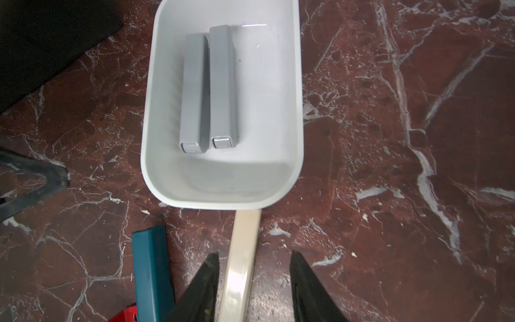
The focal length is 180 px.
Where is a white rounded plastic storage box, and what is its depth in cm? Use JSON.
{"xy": [244, 177], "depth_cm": 23.3}
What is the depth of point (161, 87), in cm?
21.2
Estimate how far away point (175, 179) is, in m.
0.212
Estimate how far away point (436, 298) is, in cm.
18.3
